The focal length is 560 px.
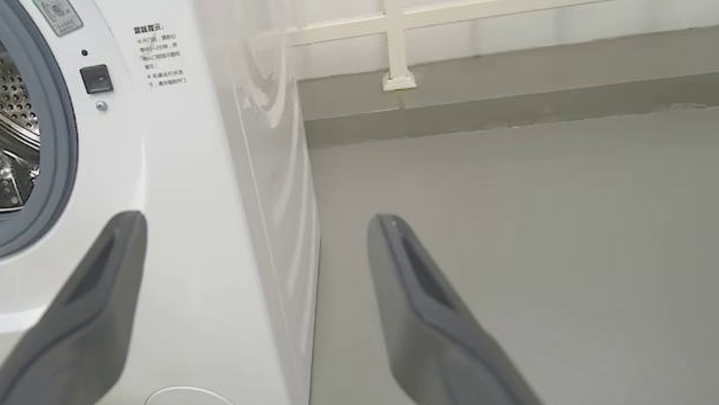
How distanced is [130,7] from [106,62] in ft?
0.191

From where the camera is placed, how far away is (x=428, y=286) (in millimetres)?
95

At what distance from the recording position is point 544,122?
126.3 cm

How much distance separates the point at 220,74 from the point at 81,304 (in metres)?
0.350

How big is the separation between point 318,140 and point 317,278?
0.473 metres

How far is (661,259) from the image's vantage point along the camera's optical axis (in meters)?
0.880

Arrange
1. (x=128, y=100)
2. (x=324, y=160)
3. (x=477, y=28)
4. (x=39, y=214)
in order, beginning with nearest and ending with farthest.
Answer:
(x=128, y=100) < (x=39, y=214) < (x=324, y=160) < (x=477, y=28)

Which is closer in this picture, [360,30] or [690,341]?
[690,341]

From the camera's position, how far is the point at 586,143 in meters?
1.177

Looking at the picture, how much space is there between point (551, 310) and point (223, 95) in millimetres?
576

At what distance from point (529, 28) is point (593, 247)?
27.16 inches

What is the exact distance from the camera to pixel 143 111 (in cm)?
40.2

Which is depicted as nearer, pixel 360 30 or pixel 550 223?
pixel 550 223

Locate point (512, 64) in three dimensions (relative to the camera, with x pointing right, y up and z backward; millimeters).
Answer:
(338, 315, -1369)

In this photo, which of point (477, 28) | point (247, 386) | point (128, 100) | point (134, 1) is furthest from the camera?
point (477, 28)

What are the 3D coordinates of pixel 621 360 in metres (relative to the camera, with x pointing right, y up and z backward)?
(0.298, -0.185, -0.736)

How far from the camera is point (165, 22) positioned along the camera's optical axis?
1.208 feet

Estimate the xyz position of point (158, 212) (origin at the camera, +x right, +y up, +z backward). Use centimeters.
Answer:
(-16.8, -0.9, -44.9)

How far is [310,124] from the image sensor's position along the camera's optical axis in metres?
1.251

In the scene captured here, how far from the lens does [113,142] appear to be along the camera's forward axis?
436mm

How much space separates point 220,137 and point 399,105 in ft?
2.905

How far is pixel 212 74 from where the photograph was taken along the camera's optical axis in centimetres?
39.4
